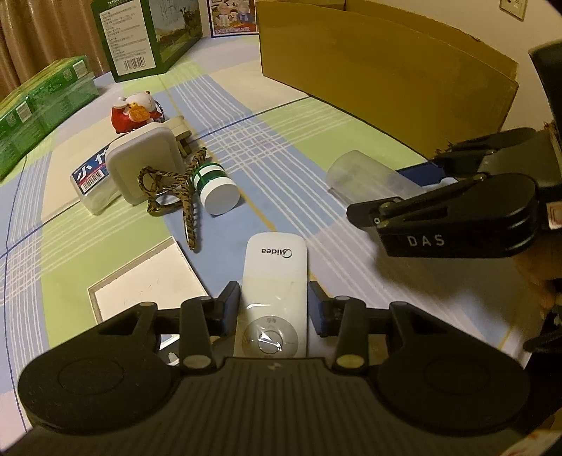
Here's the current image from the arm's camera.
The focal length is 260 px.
**Question:** How much distance separates the camera from the blue-green plaid table seen at 299,158 in mm?
**Answer:** 253

**Question:** is the camera less than 300 mm away from the white remote seen at 274,280
Reply YES or NO.
**Answer:** YES

**Question:** quick q: the surface at 336,207 under 300 mm from the cam? Reply YES or NO.
**Answer:** YES

